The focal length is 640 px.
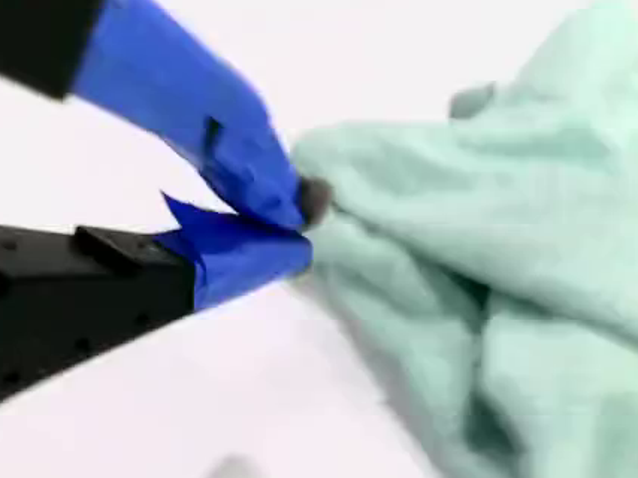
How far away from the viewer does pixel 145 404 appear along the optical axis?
0.17m

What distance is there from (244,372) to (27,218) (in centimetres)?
13.9

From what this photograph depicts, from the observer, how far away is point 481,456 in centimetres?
13.8

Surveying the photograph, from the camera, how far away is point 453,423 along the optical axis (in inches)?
5.73

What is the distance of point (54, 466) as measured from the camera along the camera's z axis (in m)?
0.16

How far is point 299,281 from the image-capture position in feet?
0.69

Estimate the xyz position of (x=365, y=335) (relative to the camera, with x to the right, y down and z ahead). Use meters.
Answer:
(0.014, 0.031, 0.186)

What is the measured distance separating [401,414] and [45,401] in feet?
0.31

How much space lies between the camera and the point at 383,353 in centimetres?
17.9

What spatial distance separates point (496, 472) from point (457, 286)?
0.05 m

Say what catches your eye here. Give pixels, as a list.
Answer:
- tshirt (570, 272)

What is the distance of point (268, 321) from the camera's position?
19.6 centimetres

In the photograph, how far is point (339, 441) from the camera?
155 millimetres

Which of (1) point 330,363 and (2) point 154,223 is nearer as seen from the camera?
(1) point 330,363

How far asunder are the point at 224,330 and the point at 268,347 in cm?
1.7

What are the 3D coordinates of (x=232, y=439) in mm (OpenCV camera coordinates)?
(-21, 55, 159)

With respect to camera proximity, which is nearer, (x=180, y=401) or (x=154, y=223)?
(x=180, y=401)
